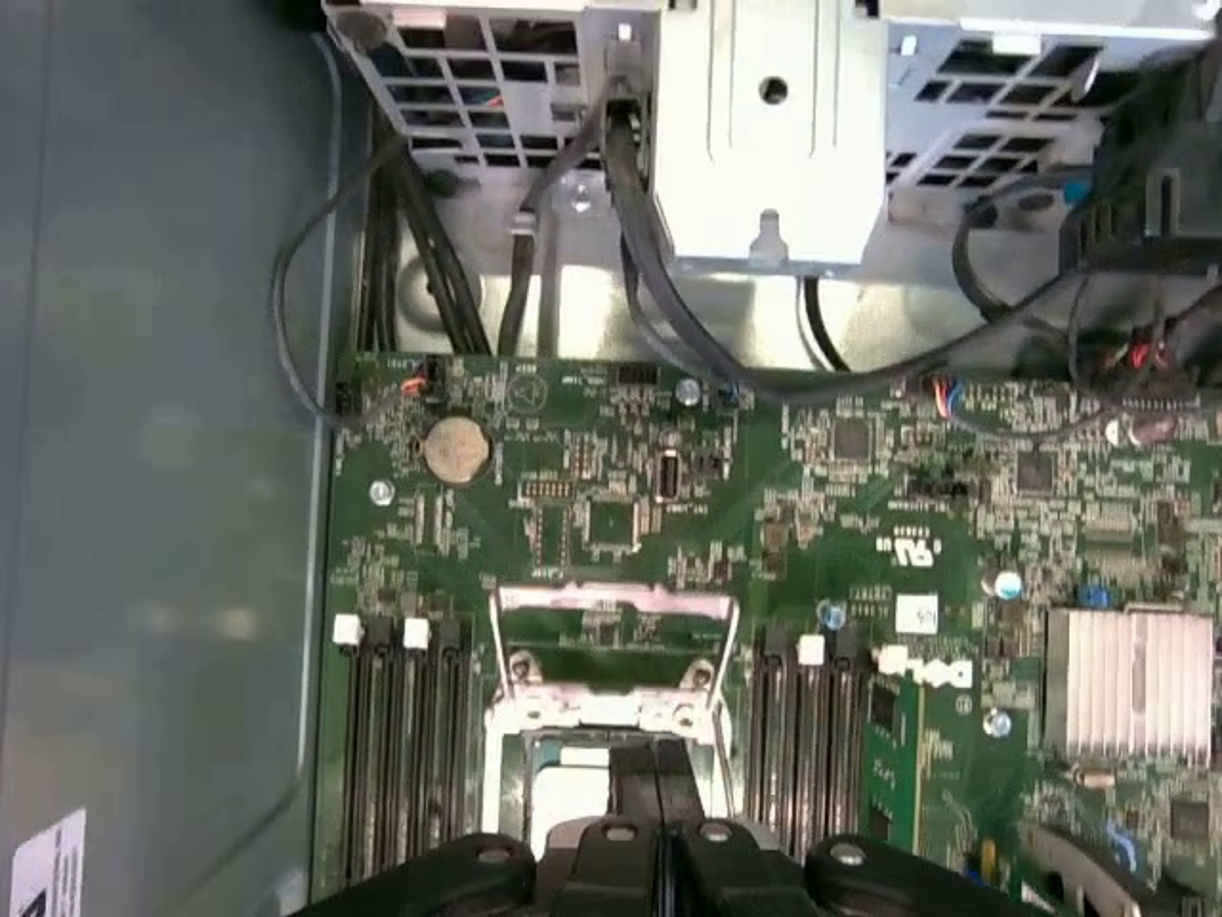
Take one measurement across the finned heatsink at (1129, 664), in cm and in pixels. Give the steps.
True span ~ 4.6 cm
Opposite edges: (1125, 758), (1132, 605)
Apparent span = sqrt((1132 - 1125)**2 + (758 - 605)**2) = 153 px
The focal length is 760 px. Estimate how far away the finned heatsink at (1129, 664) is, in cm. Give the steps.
Depth = focal length * true span / apparent span = 760 * 4.6 / 153 = 22.8 cm
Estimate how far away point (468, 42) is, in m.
0.176
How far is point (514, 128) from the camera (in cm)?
21.9
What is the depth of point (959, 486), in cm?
22.7
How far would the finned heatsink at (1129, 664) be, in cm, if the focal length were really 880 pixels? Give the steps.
Depth = focal length * true span / apparent span = 880 * 4.6 / 153 = 26.5 cm
